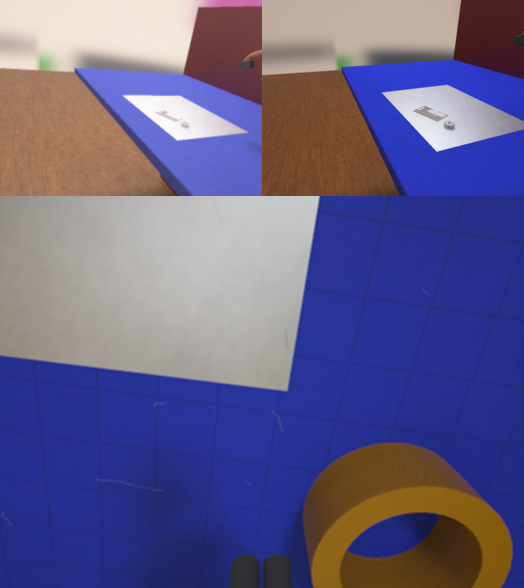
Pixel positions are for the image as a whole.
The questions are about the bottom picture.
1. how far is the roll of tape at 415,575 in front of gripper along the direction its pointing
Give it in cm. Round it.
Approximately 9 cm.
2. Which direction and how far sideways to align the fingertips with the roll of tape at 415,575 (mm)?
That's 100 mm to the right.
